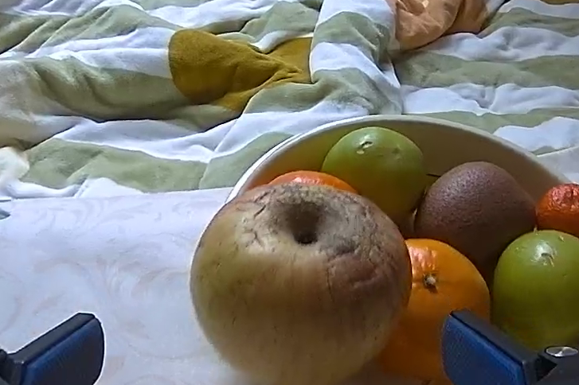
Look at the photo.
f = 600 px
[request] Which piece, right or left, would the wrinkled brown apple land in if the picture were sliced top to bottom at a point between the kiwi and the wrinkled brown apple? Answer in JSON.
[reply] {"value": "left"}
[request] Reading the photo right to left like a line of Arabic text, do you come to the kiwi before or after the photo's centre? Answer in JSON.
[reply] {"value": "before"}
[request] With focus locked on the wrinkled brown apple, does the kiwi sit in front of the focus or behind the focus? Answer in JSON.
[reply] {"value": "behind the focus"}
